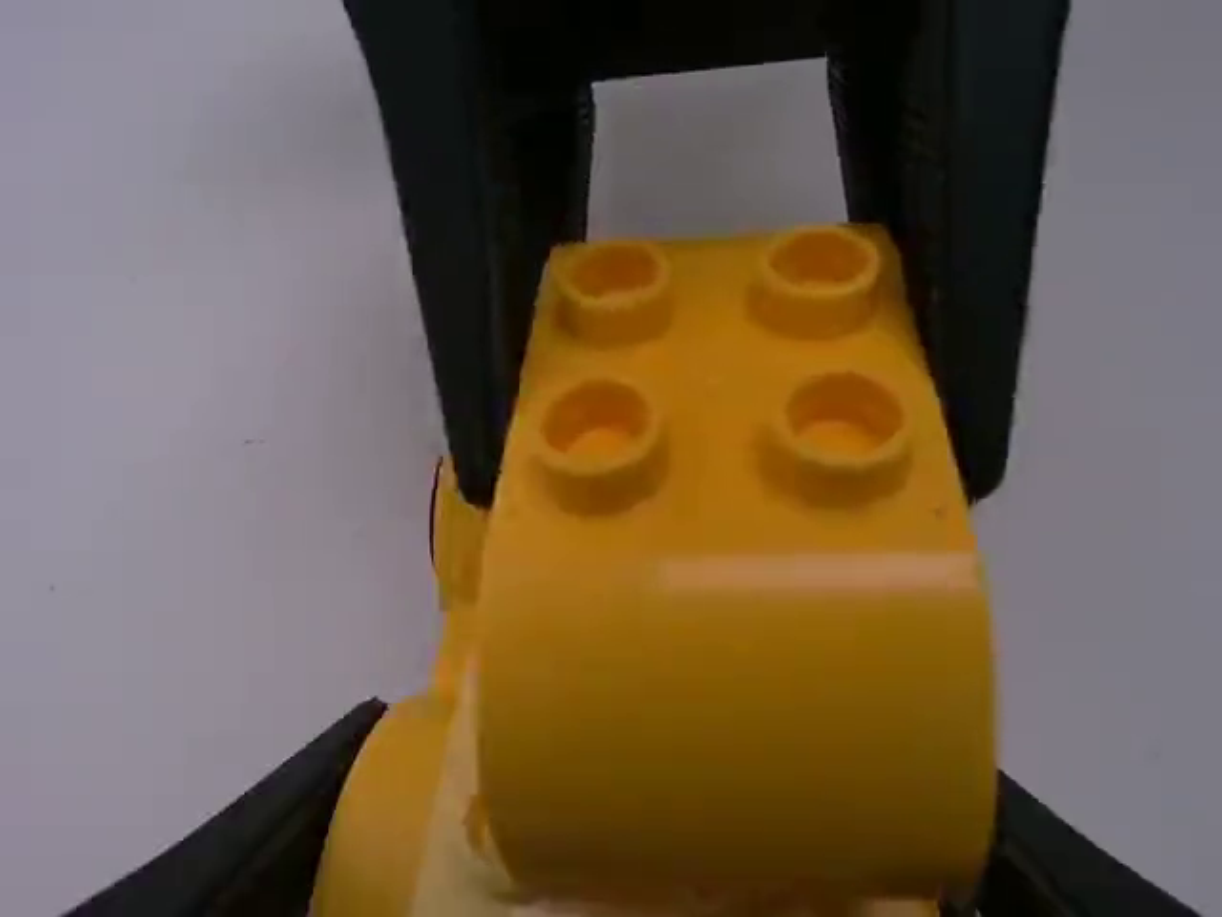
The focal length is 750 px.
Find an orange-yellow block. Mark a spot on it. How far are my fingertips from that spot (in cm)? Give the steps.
Where the fingertips would meet: at (631, 736), depth ≈ 9.5 cm
Orange-yellow block: at (736, 660), depth ≈ 4.7 cm
Forward = object depth - fingertip depth = 4.7 - 9.5 = -4.8 cm
Right of the fingertips ≈ 0.6 cm
Down from the fingertips ≈ -2.2 cm
Total distance = √(forward² + right² + down²) = √((-4.8)² + 0.6² + (-2.2)²) = 5.3 cm
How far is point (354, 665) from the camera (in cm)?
11.5
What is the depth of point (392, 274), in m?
0.170
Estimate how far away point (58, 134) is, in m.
0.216
